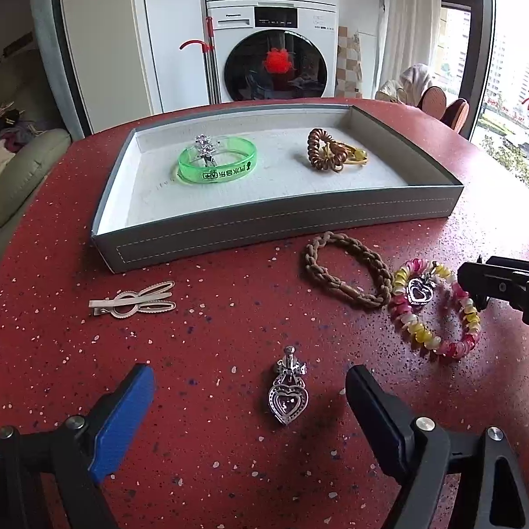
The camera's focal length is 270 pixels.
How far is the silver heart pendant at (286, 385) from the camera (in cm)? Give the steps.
True span ≈ 1.5 cm
Opposite edges: (272, 385), (304, 385)
Apparent span = 304 − 272 = 32 px
Distance = focal length × true span ÷ apparent span = 270 × 1.5 ÷ 32 = 12.7 cm
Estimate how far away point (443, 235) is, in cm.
18.2
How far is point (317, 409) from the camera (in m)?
0.116
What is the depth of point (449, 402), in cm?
10.8
